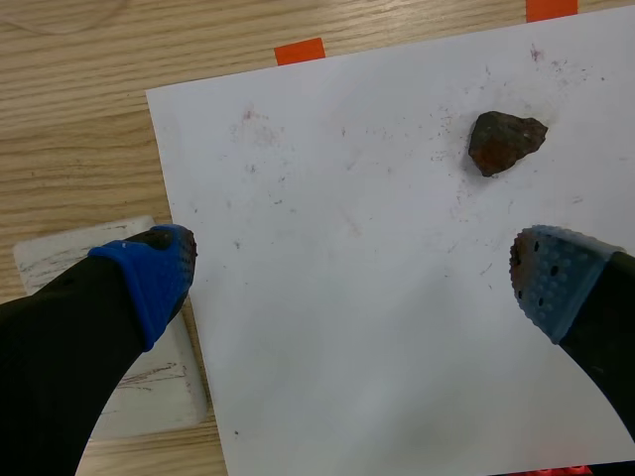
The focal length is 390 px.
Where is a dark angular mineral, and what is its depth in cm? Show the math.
Pixel: (503, 138)
Opposite edges: (470, 140), (532, 151)
Apparent size = √((532 - 470)² + (151 - 140)²) = 63 px
Physical size ≈ 2.4 cm
Distance = focal length × physical size / apparent size = 390 × 2.4 / 63 = 14.9 cm
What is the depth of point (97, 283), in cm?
7.5
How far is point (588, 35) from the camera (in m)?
0.156
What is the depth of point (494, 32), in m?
0.156
